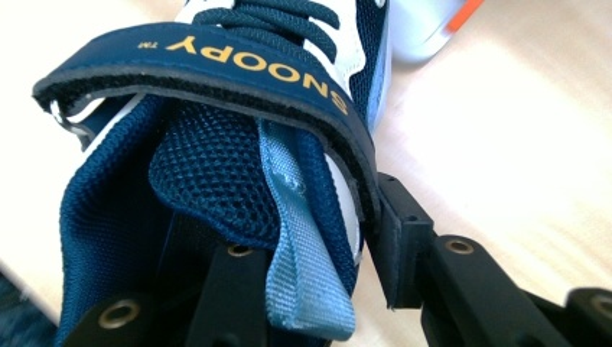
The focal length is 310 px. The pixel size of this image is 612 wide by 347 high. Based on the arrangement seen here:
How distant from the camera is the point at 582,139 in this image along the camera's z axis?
198mm

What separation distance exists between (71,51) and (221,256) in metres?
0.21

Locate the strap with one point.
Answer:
(218, 65)

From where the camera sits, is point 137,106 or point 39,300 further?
point 39,300

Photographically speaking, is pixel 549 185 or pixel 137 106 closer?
pixel 137 106

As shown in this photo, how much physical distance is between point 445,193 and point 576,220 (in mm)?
84

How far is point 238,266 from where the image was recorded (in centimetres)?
6.4

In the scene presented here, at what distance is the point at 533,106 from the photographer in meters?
0.20

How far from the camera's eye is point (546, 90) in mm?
200

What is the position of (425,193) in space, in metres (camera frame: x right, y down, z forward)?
(0.074, 0.012, 0.195)

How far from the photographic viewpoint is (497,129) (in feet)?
0.65

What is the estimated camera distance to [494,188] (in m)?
0.20

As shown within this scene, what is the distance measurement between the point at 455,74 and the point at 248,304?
0.20 m

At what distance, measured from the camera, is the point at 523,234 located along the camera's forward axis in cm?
19.3

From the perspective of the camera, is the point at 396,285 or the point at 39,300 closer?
the point at 396,285

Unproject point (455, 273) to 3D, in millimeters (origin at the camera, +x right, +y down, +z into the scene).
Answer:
(29, 20, 61)

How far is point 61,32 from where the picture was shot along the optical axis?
20.1 cm
